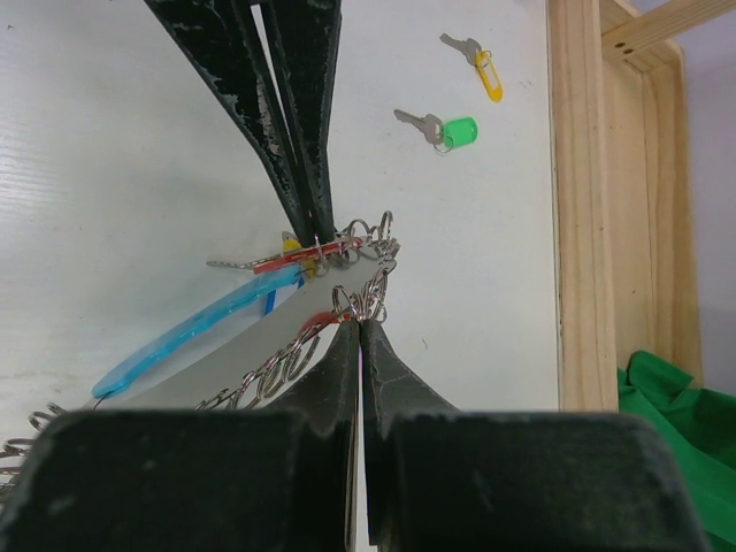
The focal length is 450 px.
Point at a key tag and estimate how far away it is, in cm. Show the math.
Position in the image: (484, 60)
Edge pixels: (480, 51), (497, 101)
Span in pixels = sqrt((497 - 480)^2 + (101 - 51)^2) = 53 px
Physical span: about 4.8 cm
Depth = focal length * physical span / span in pixels = 450 * 4.8 / 53 = 40.8 cm
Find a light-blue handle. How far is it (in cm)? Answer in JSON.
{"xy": [162, 347], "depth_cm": 23.8}
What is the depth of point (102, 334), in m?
0.230
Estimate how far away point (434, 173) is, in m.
0.377
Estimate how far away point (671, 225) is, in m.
0.581
